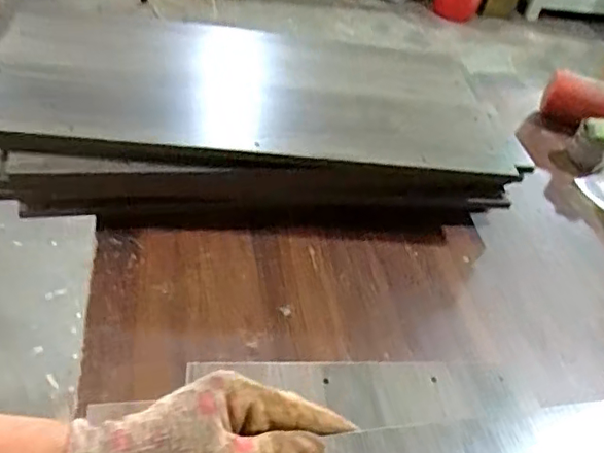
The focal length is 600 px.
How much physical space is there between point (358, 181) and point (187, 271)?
0.21 m

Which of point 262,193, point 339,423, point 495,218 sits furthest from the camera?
point 495,218

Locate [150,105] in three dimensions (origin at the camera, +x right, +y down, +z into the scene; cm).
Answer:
(-16.8, -13.5, 67.1)

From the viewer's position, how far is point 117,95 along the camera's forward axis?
68.4 cm

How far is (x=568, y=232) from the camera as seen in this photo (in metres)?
0.76

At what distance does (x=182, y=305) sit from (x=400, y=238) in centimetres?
26.3

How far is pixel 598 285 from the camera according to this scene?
70.2cm

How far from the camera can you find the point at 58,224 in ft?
5.64

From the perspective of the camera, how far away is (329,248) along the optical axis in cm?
67.0

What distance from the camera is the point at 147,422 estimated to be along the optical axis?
12.93 inches

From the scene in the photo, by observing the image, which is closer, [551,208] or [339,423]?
[339,423]

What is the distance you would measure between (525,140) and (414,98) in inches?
10.47

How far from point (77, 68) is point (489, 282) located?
21.14 inches

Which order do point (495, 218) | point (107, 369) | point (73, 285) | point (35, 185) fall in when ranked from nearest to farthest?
point (107, 369)
point (35, 185)
point (495, 218)
point (73, 285)

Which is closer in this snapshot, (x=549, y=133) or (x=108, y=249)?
(x=108, y=249)

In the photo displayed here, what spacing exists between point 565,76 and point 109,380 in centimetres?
77.8

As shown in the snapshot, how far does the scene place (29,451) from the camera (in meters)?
0.31

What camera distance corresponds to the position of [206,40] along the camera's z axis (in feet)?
2.68

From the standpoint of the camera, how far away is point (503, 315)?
0.66 meters

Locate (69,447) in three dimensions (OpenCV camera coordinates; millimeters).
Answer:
(-119, 113, 313)

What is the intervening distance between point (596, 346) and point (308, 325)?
309mm

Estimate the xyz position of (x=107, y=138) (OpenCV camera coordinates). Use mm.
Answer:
(-200, -90, 620)

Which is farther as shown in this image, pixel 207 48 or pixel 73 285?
pixel 73 285
